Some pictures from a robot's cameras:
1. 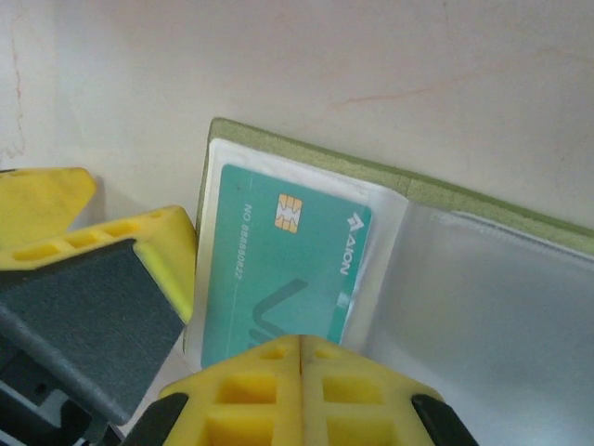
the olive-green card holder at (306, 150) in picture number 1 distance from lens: 117 mm
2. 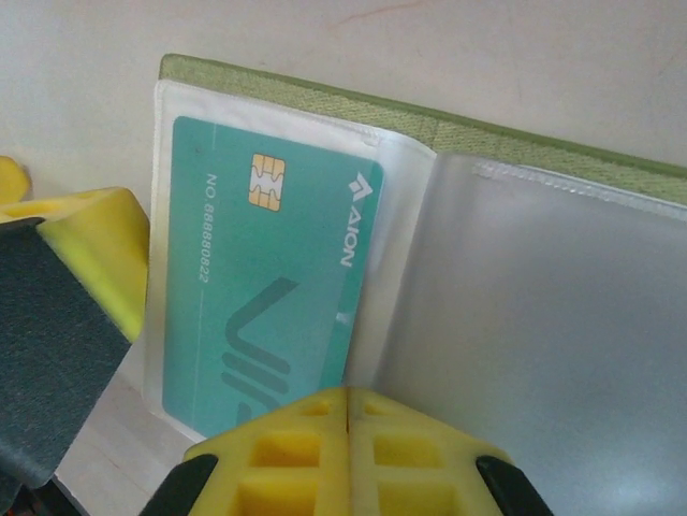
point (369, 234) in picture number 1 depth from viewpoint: 108 mm
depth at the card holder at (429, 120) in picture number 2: 83 mm
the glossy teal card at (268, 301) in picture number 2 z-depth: 103 mm
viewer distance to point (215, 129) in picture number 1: 142 mm
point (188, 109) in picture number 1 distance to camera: 154 mm
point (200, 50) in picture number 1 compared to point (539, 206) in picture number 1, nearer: point (539, 206) in picture number 1
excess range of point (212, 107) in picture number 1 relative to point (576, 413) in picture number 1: 57 mm
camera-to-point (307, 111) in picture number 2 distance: 95 mm
